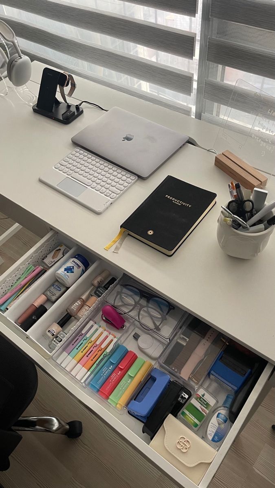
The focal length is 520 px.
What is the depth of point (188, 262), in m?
1.242
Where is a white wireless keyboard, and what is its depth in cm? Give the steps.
Pixel: (90, 179)
Opposite edges: (40, 176), (128, 187)
Span in pixels = √((128 - 40)² + (187 - 176)²) = 89 px
Physical span ≈ 24.5 cm
Distance = focal length · physical span / span in pixels = 520 · 24.5 / 89 = 143.1 cm
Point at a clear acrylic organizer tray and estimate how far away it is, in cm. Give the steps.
Pixel: (146, 307)
Opposite edges: (114, 287), (177, 327)
Span in pixels = √((177 - 114)² + (327 - 287)²) = 75 px
Physical span ≈ 19.6 cm
Distance = focal length · physical span / span in pixels = 520 · 19.6 / 75 = 135.9 cm
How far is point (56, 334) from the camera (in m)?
1.321
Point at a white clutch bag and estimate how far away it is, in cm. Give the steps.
Pixel: (183, 449)
Opposite edges: (160, 427), (206, 471)
Span in pixels = √((206 - 160)² + (471 - 427)²) = 64 px
Physical span ≈ 13.8 cm
Distance = focal length · physical span / span in pixels = 520 · 13.8 / 64 = 112.1 cm
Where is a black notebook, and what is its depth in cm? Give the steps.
Pixel: (169, 214)
Opposite edges: (136, 237), (206, 190)
Span in pixels = √((206 - 136)² + (237 - 190)²) = 84 px
Physical span ≈ 21.5 cm
Distance = focal length · physical span / span in pixels = 520 · 21.5 / 84 = 133.1 cm
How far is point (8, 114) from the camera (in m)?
1.662
